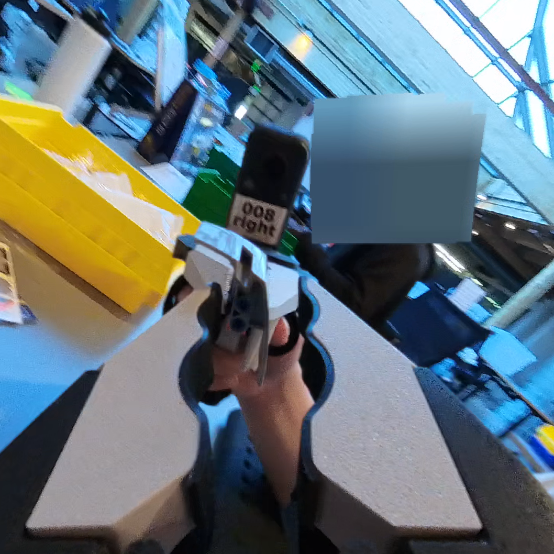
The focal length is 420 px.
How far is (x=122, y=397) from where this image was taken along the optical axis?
84mm

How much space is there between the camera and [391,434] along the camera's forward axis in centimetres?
7.6

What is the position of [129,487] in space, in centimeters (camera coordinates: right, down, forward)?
(-2.4, 3.5, 6.5)

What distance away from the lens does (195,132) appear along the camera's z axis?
1245 mm

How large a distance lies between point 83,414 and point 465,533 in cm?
7.0

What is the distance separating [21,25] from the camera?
4.04 metres

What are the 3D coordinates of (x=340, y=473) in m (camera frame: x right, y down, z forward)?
(0.011, 0.034, 0.068)

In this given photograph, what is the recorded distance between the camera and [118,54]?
420.5cm

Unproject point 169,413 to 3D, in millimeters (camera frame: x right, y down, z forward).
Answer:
(-21, 27, 80)

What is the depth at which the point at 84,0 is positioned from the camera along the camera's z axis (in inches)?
166.39

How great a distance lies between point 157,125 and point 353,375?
1.19m

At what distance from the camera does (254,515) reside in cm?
34.9

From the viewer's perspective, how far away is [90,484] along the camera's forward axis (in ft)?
0.21

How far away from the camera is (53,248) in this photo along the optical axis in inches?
19.60
